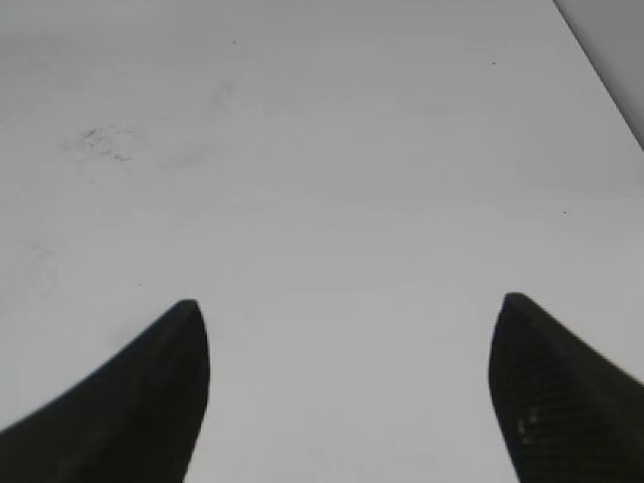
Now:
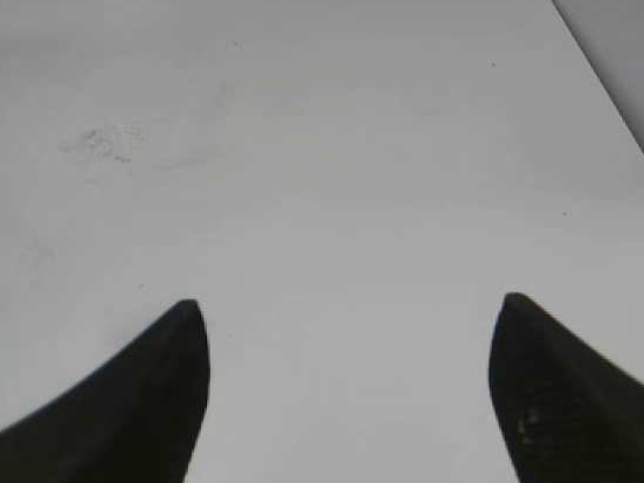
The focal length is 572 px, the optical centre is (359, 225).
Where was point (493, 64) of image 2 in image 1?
[493, 63]
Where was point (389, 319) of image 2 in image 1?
[389, 319]
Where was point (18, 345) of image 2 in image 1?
[17, 345]
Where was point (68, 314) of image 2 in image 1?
[67, 314]
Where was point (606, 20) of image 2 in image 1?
[606, 18]
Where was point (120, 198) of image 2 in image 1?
[119, 197]
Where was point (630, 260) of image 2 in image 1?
[630, 259]
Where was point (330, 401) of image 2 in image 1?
[329, 402]
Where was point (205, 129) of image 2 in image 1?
[204, 128]
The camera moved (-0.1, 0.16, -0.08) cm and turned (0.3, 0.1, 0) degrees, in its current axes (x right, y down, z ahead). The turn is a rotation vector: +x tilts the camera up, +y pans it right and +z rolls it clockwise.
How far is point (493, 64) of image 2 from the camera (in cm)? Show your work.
Same point in image 1: (493, 63)
Lens distortion: small
Corrected for the turn = (493, 63) rotated by (-0.3, -0.1, 0) degrees = (492, 66)
Disparity in y = 66 - 64 = 2 px, too small to triangulate
Estimated depth ≈ 52.0 cm
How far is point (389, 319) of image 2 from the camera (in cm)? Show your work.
Same point in image 1: (389, 319)
Lens distortion: small
Corrected for the turn = (389, 319) rotated by (-0.3, -0.1, 0) degrees = (388, 322)
Disparity in y = 322 - 319 = 3 px, too small to triangulate
Estimated depth ≈ 36.8 cm
